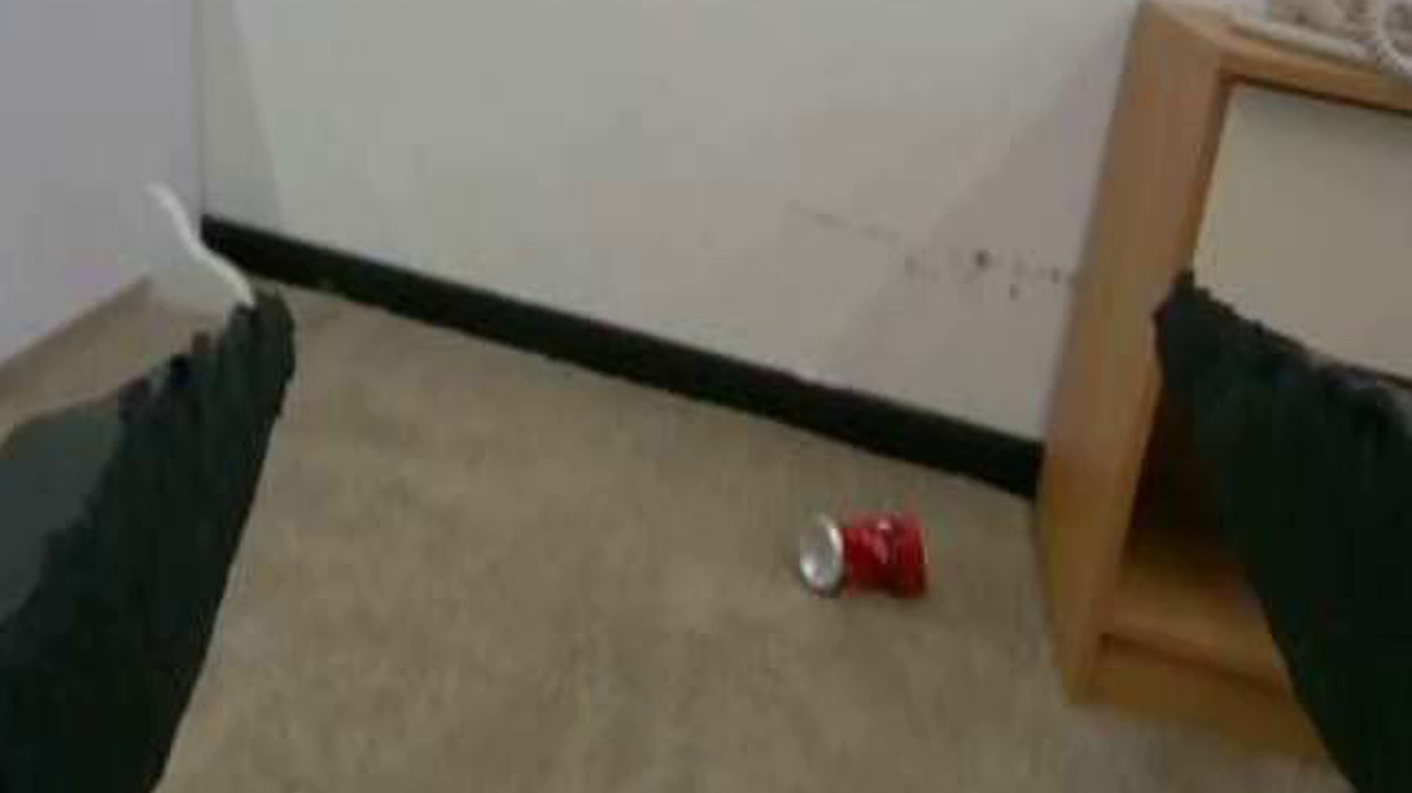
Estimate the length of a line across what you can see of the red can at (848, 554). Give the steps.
Physical span ≈ 12.0 cm
Opposite edges: (798, 554), (923, 554)
Span in the image = 923 − 798 = 125 px
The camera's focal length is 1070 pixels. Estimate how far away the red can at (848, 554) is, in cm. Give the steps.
Distance = focal length × physical span / span in the image = 1070 × 12.0 / 125 = 102.7 cm
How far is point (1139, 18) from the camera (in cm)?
105.8
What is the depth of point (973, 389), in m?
1.215
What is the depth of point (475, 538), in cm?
100.8
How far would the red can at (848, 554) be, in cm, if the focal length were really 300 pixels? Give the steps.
Distance = focal length × physical span / span in the image = 300 × 12.0 / 125 = 28.8 cm
